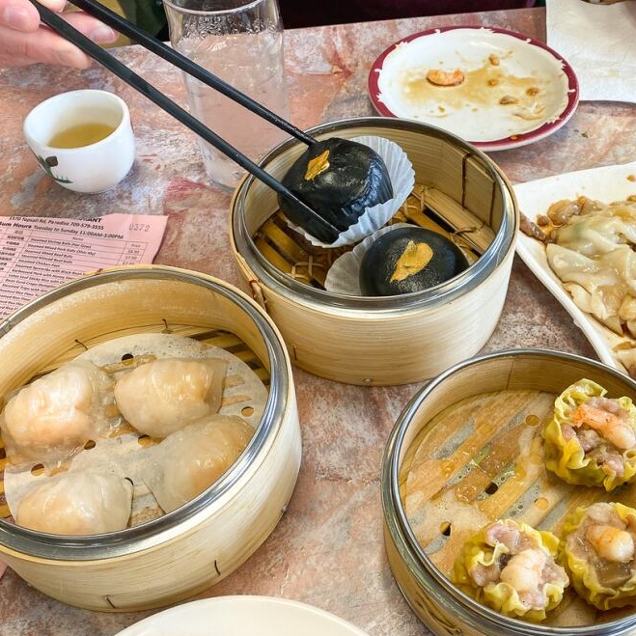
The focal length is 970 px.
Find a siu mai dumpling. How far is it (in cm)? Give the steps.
Position in the image: (511, 570)
Endpoints: (461, 550), (564, 591)
Span in the image = √((564 − 461)² + (591 − 550)²) = 111 px
Actual span ≈ 4.8 cm
Depth = focal length × actual span / span in the image = 970 × 4.8 / 111 = 41.9 cm
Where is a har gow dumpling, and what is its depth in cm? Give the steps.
Position in the image: (76, 504)
Endpoints: (15, 512), (131, 498)
Span in the image = √((131 − 15)² + (512 − 498)²) = 117 px
Actual span ≈ 5.2 cm
Depth = focal length × actual span / span in the image = 970 × 5.2 / 117 = 43.1 cm
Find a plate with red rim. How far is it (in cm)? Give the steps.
Position in the image: (479, 87)
Endpoints: (371, 70), (577, 96)
Span in the image = √((577 − 371)² + (96 − 70)²) = 208 px
Actual span ≈ 14.3 cm
Depth = focal length × actual span / span in the image = 970 × 14.3 / 208 = 66.7 cm
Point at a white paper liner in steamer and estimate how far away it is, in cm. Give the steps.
Position in the image: (127, 441)
Endpoints: (10, 509), (235, 356)
Span in the image = √((235 − 10)² + (509 − 356)²) = 272 px
Actual span ≈ 13.8 cm
Depth = focal length × actual span / span in the image = 970 × 13.8 / 272 = 49.2 cm
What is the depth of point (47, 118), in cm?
58.6
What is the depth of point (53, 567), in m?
0.395
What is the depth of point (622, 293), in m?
0.544
